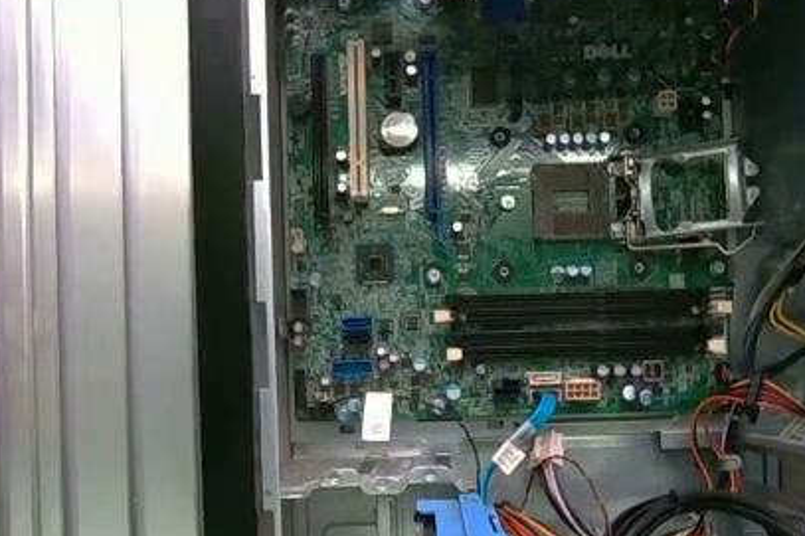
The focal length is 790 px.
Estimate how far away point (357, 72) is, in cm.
42.6
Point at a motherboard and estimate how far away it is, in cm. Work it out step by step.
Pixel: (519, 186)
Opposite edges: (286, 204), (749, 197)
Span in pixels = √((749 - 286)² + (204 - 197)²) = 463 px
Physical span ≈ 25.0 cm
Depth = focal length · physical span / span in pixels = 790 · 25.0 / 463 = 42.7 cm
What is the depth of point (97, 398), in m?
0.458
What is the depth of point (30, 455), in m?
0.459
